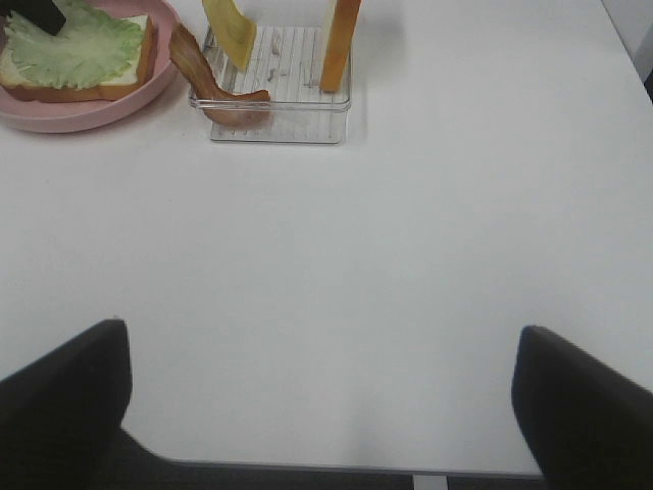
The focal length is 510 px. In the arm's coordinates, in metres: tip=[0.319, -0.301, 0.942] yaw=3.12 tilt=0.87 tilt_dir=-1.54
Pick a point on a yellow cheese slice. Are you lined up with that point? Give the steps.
Yellow cheese slice: pixel (235, 31)
Spot straight below the gripper: (338, 451)
Offset right in the picture ≈ -0.096 m
Offset up in the picture ≈ 0.376 m
Picture right, in the arm's axes = (cos(yaw), sin(yaw)) = (cos(3.12), sin(3.12)) = (-1.000, 0.022)
Picture up, in the arm's axes = (-sin(yaw), cos(yaw)) = (-0.022, -1.000)
Move = offset right * picture right + offset up * picture up = -0.096 * (-1.000, 0.022) + 0.376 * (-0.022, -1.000) = (0.088, -0.378) m
New position = tip + move = (0.319, -0.301) + (0.088, -0.378) = (0.407, -0.679) m
Length of the move = sqrt(0.088^2 + (-0.378)^2) = 0.388 m
Lined up (within 0.02 m)? 0.388 >= 0.02, so no
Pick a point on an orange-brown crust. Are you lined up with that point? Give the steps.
Orange-brown crust: pixel (103, 92)
Spot straight below the gripper: (338, 451)
Offset right in the picture ≈ -0.209 m
Offset up in the picture ≈ 0.301 m
Picture right, in the arm's axes = (cos(yaw), sin(yaw)) = (cos(3.12), sin(3.12)) = (-1.000, 0.022)
Picture up, in the arm's axes = (-sin(yaw), cos(yaw)) = (-0.022, -1.000)
Move = offset right * picture right + offset up * picture up = -0.209 * (-1.000, 0.022) + 0.301 * (-0.022, -1.000) = (0.202, -0.306) m
New position = tip + move = (0.319, -0.301) + (0.202, -0.306) = (0.521, -0.607) m
Length of the move = sqrt(0.202^2 + (-0.306)^2) = 0.367 m
Lined up (within 0.02 m)? 0.367 >= 0.02, so no
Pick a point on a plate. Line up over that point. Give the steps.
Plate: pixel (35, 116)
Spot straight below the gripper: (338, 451)
Offset right in the picture ≈ -0.251 m
Offset up in the picture ≈ 0.259 m
Picture right, in the arm's axes = (cos(yaw), sin(yaw)) = (cos(3.12), sin(3.12)) = (-1.000, 0.022)
Picture up, in the arm's axes = (-sin(yaw), cos(yaw)) = (-0.022, -1.000)
Move = offset right * picture right + offset up * picture up = -0.251 * (-1.000, 0.022) + 0.259 * (-0.022, -1.000) = (0.245, -0.265) m
New position = tip + move = (0.319, -0.301) + (0.245, -0.265) = (0.564, -0.566) m
Length of the move = sqrt(0.245^2 + (-0.265)^2) = 0.361 m
Lined up before moving (within 0.02 m)? 0.361 >= 0.02, so no
